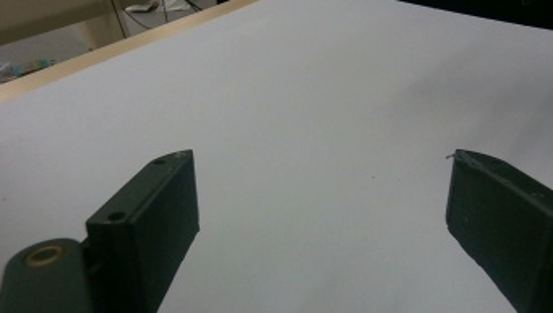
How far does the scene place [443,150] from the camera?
0.280m

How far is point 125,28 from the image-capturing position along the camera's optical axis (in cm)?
156.4

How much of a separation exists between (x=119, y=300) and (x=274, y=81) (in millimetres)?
325

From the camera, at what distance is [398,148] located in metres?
0.286

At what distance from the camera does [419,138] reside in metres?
0.293

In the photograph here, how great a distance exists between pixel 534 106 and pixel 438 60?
0.370ft

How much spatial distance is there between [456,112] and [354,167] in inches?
4.93

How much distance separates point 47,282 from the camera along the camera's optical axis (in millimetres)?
59

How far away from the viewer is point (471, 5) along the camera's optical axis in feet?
2.660

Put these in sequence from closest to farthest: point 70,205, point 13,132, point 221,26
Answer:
point 70,205, point 13,132, point 221,26

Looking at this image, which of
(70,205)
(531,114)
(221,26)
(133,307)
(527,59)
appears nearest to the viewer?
(133,307)

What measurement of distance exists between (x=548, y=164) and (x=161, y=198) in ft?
0.979

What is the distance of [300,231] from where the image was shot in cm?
23.3

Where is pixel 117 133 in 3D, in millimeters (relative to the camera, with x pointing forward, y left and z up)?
(327, 144, 21)

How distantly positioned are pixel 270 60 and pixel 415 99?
17.4 cm

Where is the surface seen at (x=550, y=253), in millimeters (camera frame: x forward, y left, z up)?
(64, -52, -18)

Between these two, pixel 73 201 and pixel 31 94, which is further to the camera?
pixel 31 94

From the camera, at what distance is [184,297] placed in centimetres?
20.6

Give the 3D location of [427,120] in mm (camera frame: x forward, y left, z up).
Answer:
(310, -136, 32)

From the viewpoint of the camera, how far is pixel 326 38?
0.451 m

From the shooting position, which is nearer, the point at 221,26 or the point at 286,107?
the point at 286,107

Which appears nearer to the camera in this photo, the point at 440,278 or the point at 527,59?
the point at 440,278

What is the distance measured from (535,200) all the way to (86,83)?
43.5 cm
